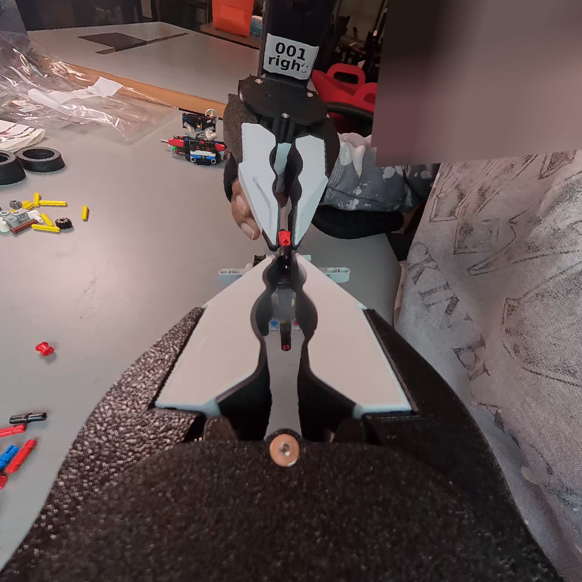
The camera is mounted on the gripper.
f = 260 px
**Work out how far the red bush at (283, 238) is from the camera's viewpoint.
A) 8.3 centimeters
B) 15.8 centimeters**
B) 15.8 centimeters

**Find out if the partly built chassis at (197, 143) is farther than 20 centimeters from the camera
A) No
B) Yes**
B) Yes

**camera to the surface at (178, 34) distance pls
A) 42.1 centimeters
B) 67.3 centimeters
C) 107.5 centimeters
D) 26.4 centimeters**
C) 107.5 centimeters

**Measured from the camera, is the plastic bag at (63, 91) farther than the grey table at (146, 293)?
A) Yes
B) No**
A) Yes

